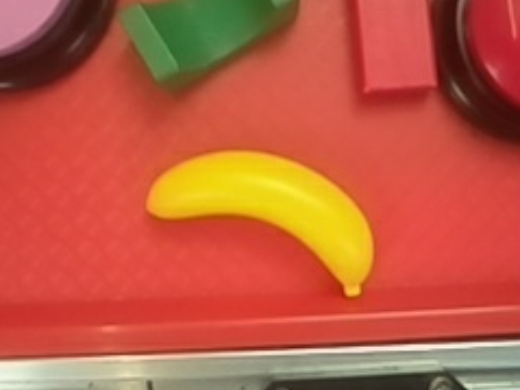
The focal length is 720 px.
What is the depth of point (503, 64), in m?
0.260
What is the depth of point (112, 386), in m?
0.277
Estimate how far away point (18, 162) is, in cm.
28.3
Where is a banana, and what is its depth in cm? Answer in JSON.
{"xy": [262, 208], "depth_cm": 26.1}
